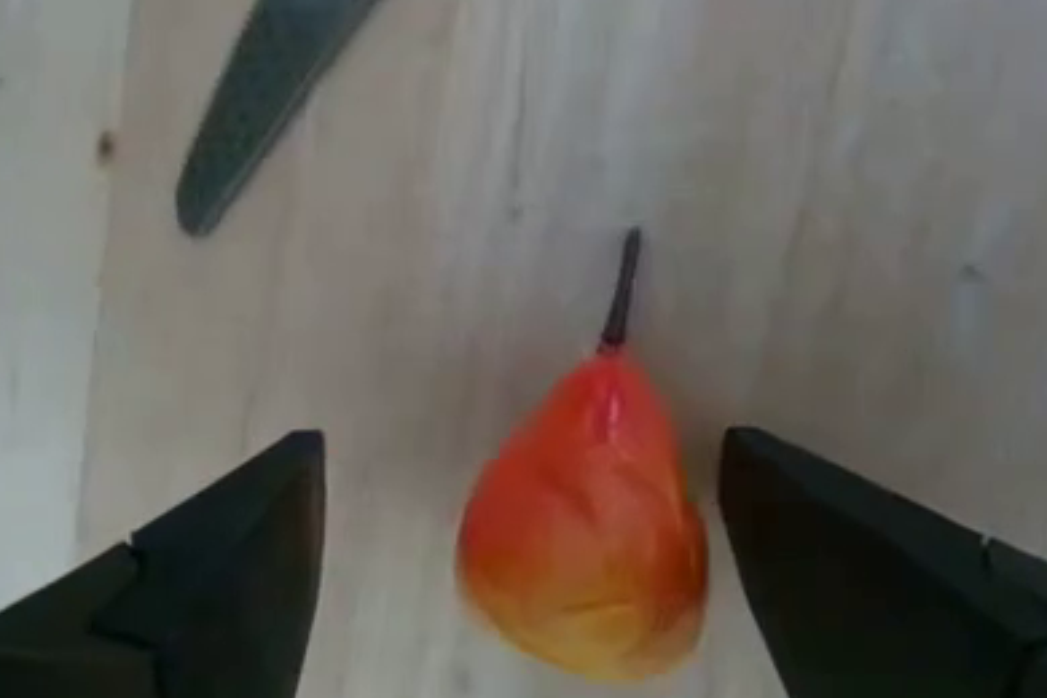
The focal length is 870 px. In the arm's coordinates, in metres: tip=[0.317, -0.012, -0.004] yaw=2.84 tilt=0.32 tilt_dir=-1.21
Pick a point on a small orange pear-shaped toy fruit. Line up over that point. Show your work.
Small orange pear-shaped toy fruit: pixel (589, 519)
Going straight down, the gripper lands at: (522, 458)
Error right in the image ≈ 0.009 m
Error up in the image ≈ 0.000 m
Image right, in the arm's axes = (cos(yaw), sin(yaw)) = (cos(2.84), sin(2.84)) = (-0.955, 0.297)
Image up, in the arm's axes = (-sin(yaw), cos(yaw)) = (-0.297, -0.955)
Move = error right × image right + error up × image up = 0.009 × (-0.955, 0.297) + 0.000 × (-0.297, -0.955) = (-0.009, 0.003) m
New position = tip + move = (0.317, -0.012) + (-0.009, 0.003) = (0.308, -0.009) m
Length of the move = √((-0.009)² + 0.003²) = 0.009 m
Lined up before the move (within 0.02 m)? 0.009 < 0.02, so yes
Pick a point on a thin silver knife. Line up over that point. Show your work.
Thin silver knife: pixel (307, 4)
Going straight down, the gripper lands at: (522, 458)
Error right in the image ≈ -0.027 m
Error up in the image ≈ 0.057 m
Image right, in the arm's axes = (cos(yaw), sin(yaw)) = (cos(2.84), sin(2.84)) = (-0.955, 0.297)
Image up, in the arm's axes = (-sin(yaw), cos(yaw)) = (-0.297, -0.955)
Move = error right × image right + error up × image up = -0.027 × (-0.955, 0.297) + 0.057 × (-0.297, -0.955) = (0.009, -0.062) m
New position = tip + move = (0.317, -0.012) + (0.009, -0.062) = (0.326, -0.074) m
Length of the move = √(0.009² + (-0.062)²) = 0.063 m
Lined up before the move (within 0.02 m)? 0.063 ≥ 0.02, so no
